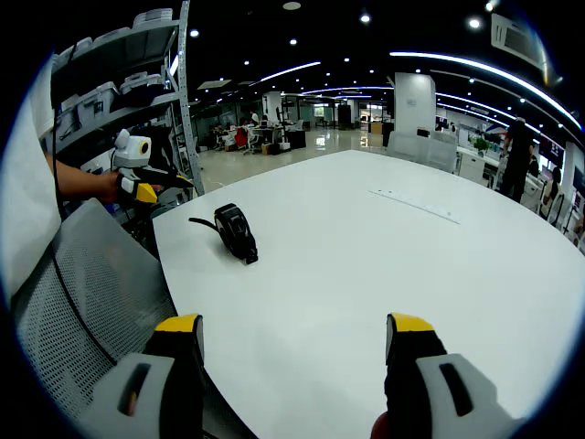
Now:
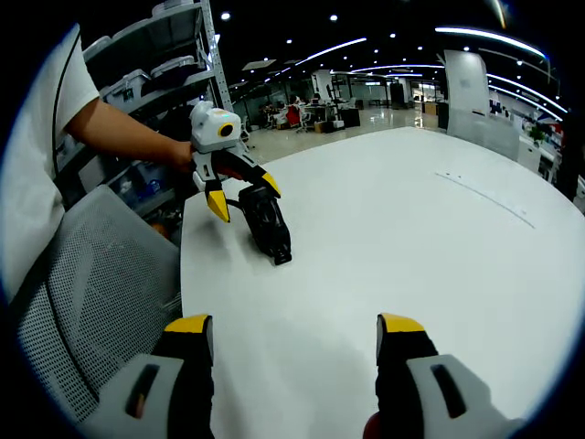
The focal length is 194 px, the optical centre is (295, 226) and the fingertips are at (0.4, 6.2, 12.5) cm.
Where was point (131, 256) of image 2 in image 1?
[117, 265]
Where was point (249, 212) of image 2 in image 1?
[224, 224]
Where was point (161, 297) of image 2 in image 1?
[144, 303]
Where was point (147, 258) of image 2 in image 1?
[131, 267]
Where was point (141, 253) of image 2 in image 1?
[125, 263]
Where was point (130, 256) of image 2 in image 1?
[116, 265]
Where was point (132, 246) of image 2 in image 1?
[118, 256]
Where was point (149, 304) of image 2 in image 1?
[134, 309]
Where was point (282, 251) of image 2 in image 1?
[251, 253]
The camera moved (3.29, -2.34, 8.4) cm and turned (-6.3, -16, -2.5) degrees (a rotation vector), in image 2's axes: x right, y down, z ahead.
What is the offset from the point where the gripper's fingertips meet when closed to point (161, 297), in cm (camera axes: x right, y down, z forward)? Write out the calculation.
In image 1: (144, 303)
Lens distortion: too large to triangulate
Depth by eye ≈ 21.8 cm
Right of the camera ≈ -19.6 cm
Down from the camera ≈ 10.4 cm
Offset = (right, down, depth) - fingertips = (-19.6, 10.4, 21.8) - (0.4, 6.2, 12.5) = (-20.0, 4.2, 9.3) cm
Between the fingers? no
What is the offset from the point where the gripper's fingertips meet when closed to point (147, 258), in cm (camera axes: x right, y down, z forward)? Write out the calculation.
In image 1: (131, 267)
Lens distortion: too large to triangulate
Depth by eye ≈ 23.6 cm
Right of the camera ≈ -23.3 cm
Down from the camera ≈ 5.0 cm
Offset = (right, down, depth) - fingertips = (-23.3, 5.0, 23.6) - (0.4, 6.2, 12.5) = (-23.7, -1.2, 11.1) cm
Between the fingers? no
